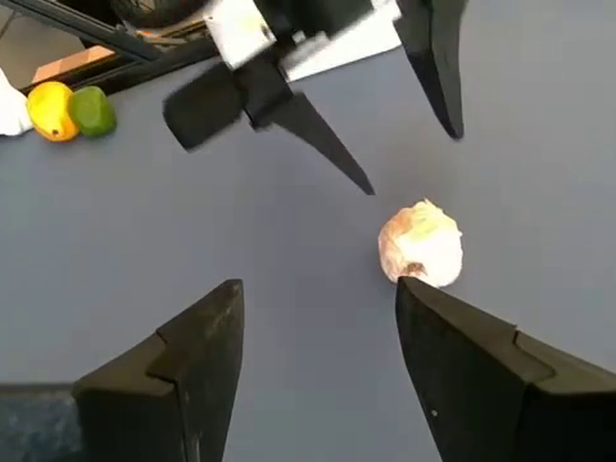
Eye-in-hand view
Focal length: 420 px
[request] For this image, determine the depth of point (x=379, y=90). Tell me briefly.
[reply] Depth: 37.4 centimetres.
[request] For this image, determine the depth of point (x=191, y=173). Tell me briefly.
[reply] Depth: 35.4 centimetres.
[request] For this image, determine the depth of point (x=312, y=265). Tell me briefly.
[reply] Depth: 26.6 centimetres.
[request] For this image, determine the depth of point (x=58, y=277). Tell me briefly.
[reply] Depth: 30.6 centimetres.
[request] For this image, determine the depth of point (x=128, y=94). Tell me briefly.
[reply] Depth: 48.0 centimetres.
[request] For this image, determine the depth of point (x=475, y=275). Tell me briefly.
[reply] Depth: 24.0 centimetres.
[request] Give me the range from the camera to point (x=345, y=384). Tell me briefly.
[reply] Its depth is about 21.4 centimetres.
[request] What is the Euclidean distance between point (x=191, y=173) and point (x=475, y=275)? Tell me briefly.
[reply] They're about 23.6 centimetres apart.
